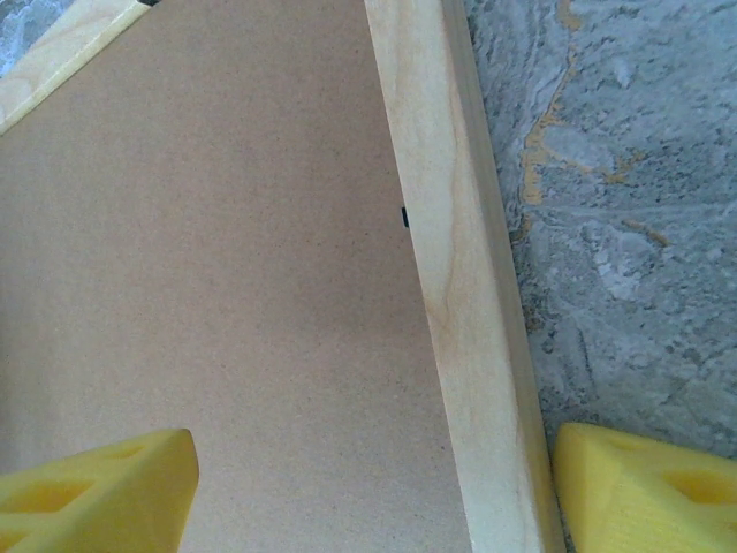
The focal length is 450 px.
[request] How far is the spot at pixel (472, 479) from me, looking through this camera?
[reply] approx. 0.097 meters
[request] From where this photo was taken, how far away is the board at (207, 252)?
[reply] approx. 0.146 meters
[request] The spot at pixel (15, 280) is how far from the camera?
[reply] approx. 0.231 meters
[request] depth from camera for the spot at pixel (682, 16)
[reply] approx. 0.074 meters
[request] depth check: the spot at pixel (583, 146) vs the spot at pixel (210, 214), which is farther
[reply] the spot at pixel (210, 214)
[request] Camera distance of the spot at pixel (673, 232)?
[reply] approx. 0.079 meters
